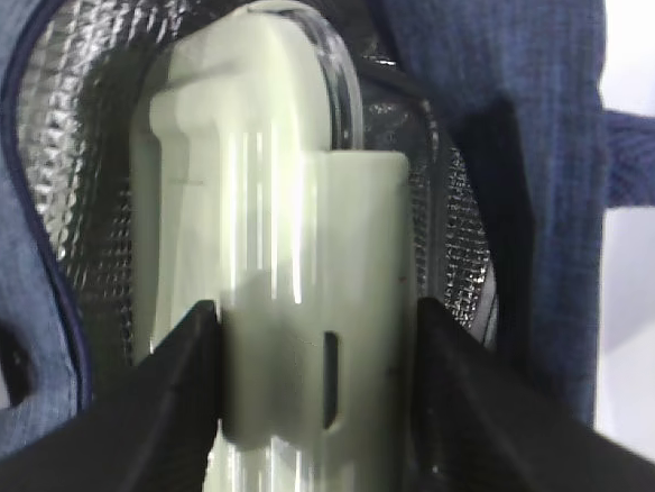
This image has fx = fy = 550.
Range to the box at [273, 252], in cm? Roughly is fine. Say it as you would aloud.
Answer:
nine centimetres
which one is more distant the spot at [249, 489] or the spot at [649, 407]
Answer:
the spot at [649, 407]
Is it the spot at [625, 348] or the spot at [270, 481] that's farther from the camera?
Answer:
the spot at [625, 348]
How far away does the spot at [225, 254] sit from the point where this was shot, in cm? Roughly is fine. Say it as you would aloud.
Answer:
ten centimetres
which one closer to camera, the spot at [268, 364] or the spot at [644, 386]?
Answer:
the spot at [268, 364]
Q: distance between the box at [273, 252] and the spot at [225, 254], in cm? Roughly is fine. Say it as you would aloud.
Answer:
one centimetre
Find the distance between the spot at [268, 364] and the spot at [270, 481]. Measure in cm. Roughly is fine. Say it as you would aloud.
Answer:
two centimetres
